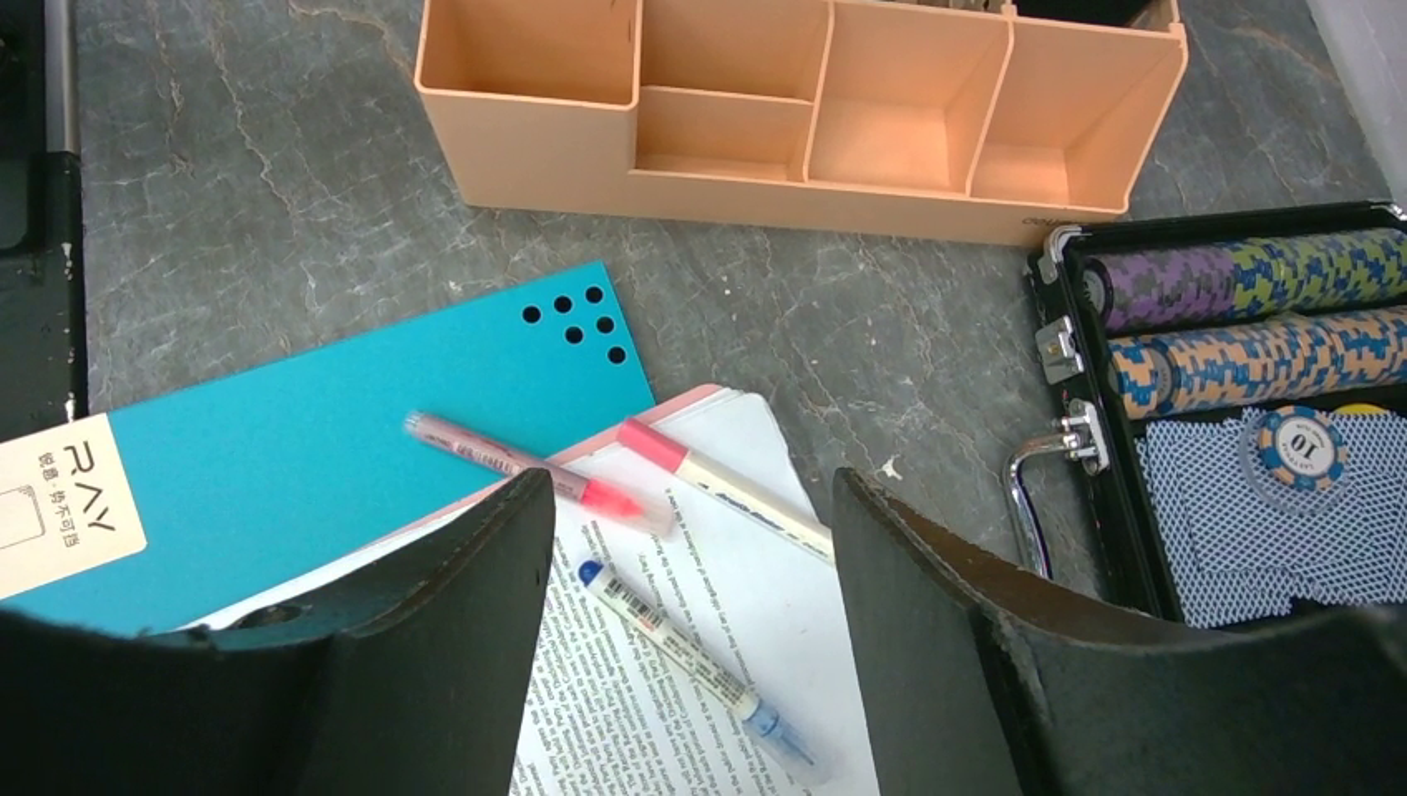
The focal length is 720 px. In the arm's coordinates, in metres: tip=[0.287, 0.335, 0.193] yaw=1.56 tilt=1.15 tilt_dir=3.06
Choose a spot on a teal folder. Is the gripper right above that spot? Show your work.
Teal folder: at (281, 471)
Going straight down, the gripper lands at: (640, 538)
Error right in the picture ≈ -0.150 m
Error up in the picture ≈ 0.025 m
Picture right, in the arm's axes = (cos(yaw), sin(yaw)) = (cos(1.56), sin(1.56)) = (0.011, 1.000)
Picture up, in the arm's axes = (-sin(yaw), cos(yaw)) = (-1.000, 0.011)
Move = error right * picture right + error up * picture up = -0.150 * (0.011, 1.000) + 0.025 * (-1.000, 0.011) = (-0.027, -0.150) m
Target = tip + move = (0.287, 0.335) + (-0.027, -0.150) = (0.260, 0.185) m
Length of the move = sqrt((-0.027)^2 + (-0.150)^2) = 0.152 m
Lined up (within 0.02 m)? 0.152 >= 0.02, so no
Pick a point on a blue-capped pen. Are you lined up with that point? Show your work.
Blue-capped pen: at (774, 733)
Going straight down, the gripper lands at: (640, 538)
Error right in the picture ≈ 0.056 m
Error up in the picture ≈ -0.080 m
Picture right, in the arm's axes = (cos(yaw), sin(yaw)) = (cos(1.56), sin(1.56)) = (0.011, 1.000)
Picture up, in the arm's axes = (-sin(yaw), cos(yaw)) = (-1.000, 0.011)
Move = error right * picture right + error up * picture up = 0.056 * (0.011, 1.000) + (-0.080) * (-1.000, 0.011) = (0.081, 0.055) m
Target = tip + move = (0.287, 0.335) + (0.081, 0.055) = (0.368, 0.390) m
Length of the move = sqrt(0.081^2 + 0.055^2) = 0.098 m
Lined up (within 0.02 m)? 0.098 >= 0.02, so no
